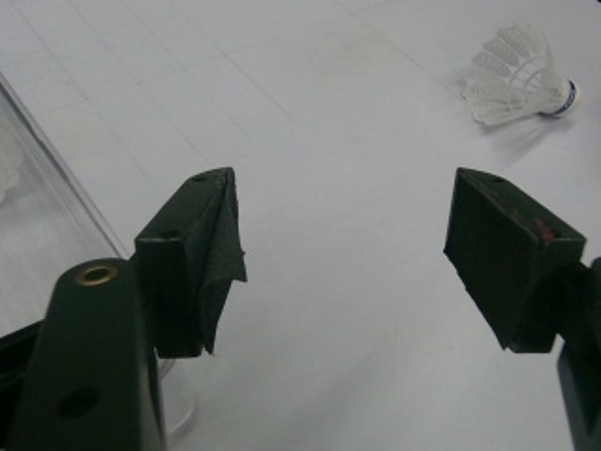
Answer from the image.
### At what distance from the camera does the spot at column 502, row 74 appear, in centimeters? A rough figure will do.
It's 28 cm away.

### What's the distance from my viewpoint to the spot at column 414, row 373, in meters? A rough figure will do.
It's about 0.17 m away.

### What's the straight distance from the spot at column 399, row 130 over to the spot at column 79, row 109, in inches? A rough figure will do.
I get 7 in.

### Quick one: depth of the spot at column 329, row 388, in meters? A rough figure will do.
Roughly 0.16 m.

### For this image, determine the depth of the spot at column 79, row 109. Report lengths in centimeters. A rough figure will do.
Maybe 22 cm.

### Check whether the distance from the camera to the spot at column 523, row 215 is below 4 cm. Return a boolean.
false

